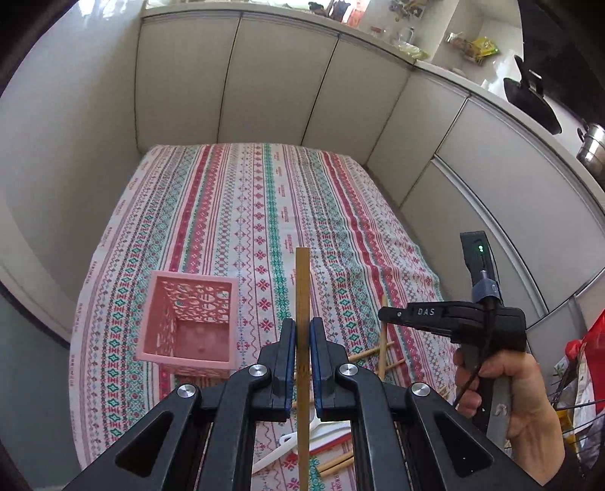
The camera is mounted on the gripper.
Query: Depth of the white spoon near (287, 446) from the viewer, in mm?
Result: Roughly 193mm
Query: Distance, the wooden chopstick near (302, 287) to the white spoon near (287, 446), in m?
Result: Roughly 0.197m
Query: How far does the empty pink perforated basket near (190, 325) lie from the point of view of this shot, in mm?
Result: Roughly 242mm
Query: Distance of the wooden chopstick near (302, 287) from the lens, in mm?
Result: Roughly 117mm
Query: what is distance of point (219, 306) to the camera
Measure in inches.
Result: Roughly 8.6in
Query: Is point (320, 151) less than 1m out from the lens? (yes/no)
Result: Yes
